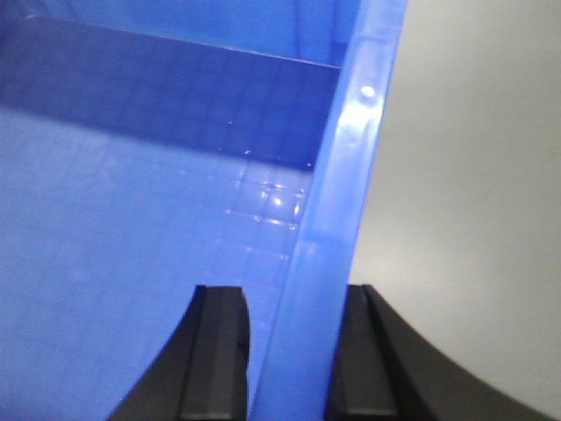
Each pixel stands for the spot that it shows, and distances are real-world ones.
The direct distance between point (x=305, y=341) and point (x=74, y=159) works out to 10.4 inches.
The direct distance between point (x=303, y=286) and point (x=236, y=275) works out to 6.0 inches.
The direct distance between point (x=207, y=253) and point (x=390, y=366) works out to 7.9 inches.
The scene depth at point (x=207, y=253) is 10.7 inches.
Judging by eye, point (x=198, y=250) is 10.8 inches from the camera.
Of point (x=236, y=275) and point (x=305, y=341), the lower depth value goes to point (x=305, y=341).
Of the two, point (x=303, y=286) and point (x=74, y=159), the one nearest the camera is point (x=303, y=286).
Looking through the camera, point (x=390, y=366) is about 3.3 inches away.
